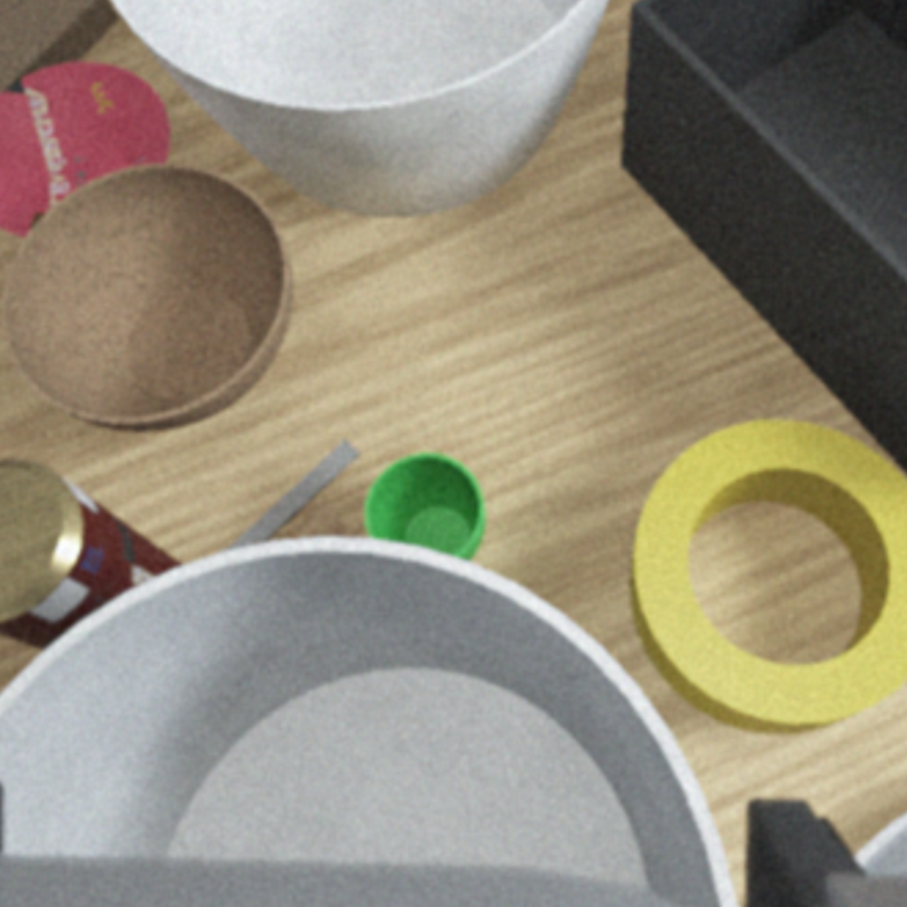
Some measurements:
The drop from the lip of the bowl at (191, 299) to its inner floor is 5.6 cm.
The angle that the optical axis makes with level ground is 71 deg.
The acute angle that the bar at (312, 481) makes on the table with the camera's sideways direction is 44 deg.
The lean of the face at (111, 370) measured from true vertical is 45 deg.
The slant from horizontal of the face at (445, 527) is 1 deg.
